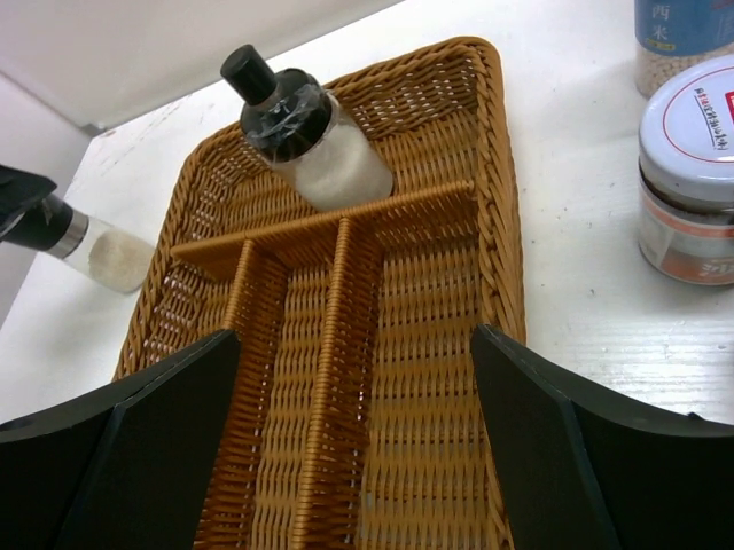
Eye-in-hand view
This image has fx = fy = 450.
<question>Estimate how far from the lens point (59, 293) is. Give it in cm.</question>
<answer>56.6</answer>
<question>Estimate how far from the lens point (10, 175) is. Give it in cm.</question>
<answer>35.8</answer>
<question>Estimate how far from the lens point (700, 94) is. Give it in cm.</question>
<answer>17.6</answer>
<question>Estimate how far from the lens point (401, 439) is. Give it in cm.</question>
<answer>26.3</answer>
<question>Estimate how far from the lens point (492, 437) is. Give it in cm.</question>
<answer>12.4</answer>
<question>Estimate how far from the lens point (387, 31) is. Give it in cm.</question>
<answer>46.2</answer>
